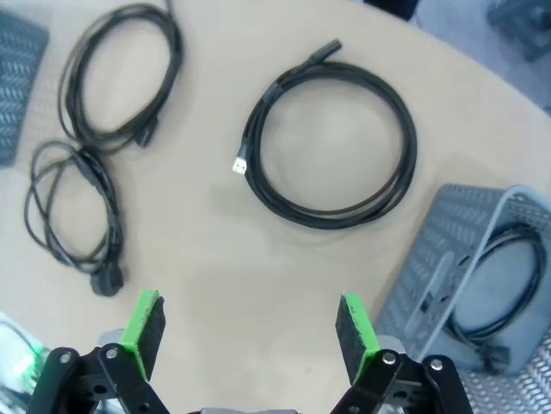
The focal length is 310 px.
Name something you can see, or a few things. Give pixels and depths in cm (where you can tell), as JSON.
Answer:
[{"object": "round cable coil", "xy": [337, 221]}, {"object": "tabletop", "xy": [224, 250], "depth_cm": 32.7}]

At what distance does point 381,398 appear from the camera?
0.076 meters

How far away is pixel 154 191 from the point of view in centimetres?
32.1

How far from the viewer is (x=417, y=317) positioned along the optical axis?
0.769 feet

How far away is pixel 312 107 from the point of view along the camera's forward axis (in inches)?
11.46

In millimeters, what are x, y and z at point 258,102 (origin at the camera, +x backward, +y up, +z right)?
(-285, 107, -16)

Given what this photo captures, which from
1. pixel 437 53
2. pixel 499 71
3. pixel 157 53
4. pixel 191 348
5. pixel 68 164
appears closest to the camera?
pixel 437 53

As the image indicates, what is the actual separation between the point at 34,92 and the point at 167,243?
28.6 cm

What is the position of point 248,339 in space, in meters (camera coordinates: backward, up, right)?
(-0.347, -0.145, -0.032)

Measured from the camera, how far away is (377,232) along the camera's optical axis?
0.310 m

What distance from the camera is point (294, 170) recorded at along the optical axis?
0.305 m

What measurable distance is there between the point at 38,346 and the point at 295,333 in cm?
46.6

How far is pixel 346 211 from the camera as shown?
11.58 inches

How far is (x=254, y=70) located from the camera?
0.946 feet

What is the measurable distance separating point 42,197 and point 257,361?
353mm

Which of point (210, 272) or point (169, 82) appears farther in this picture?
point (210, 272)

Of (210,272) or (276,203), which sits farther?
(210,272)

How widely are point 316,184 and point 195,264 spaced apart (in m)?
0.156
